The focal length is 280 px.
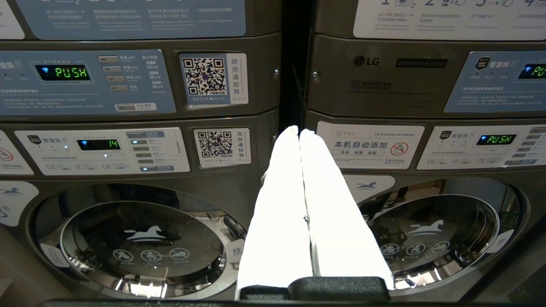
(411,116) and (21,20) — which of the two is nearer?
(21,20)

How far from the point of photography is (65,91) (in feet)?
1.406

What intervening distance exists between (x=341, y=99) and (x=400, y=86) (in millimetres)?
93

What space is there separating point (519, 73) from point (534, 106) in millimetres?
88

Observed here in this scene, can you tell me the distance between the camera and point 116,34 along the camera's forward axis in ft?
1.248

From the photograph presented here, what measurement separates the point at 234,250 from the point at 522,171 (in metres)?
0.681

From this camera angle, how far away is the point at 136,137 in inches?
19.26

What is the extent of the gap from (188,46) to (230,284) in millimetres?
697

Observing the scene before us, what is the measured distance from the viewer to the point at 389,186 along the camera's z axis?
1.943 ft

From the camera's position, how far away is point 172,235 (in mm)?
709

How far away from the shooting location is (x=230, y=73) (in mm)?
433

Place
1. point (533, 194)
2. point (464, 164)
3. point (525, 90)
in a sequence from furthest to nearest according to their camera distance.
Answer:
point (533, 194) > point (464, 164) > point (525, 90)

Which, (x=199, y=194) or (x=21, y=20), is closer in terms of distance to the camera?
(x=21, y=20)

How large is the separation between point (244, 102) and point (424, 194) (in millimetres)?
456

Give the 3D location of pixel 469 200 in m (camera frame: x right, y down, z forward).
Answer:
(0.471, 0.107, 0.658)

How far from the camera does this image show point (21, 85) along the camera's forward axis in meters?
0.423

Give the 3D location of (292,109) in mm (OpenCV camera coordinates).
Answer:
(39, -89, 539)

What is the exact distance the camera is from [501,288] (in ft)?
3.120

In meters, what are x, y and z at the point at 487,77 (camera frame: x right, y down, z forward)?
(0.337, -0.122, 0.433)

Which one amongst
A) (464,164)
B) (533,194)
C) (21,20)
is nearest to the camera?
(21,20)

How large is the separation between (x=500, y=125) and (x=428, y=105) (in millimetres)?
157

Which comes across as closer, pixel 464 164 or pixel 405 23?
pixel 405 23

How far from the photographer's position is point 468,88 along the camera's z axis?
0.446 m
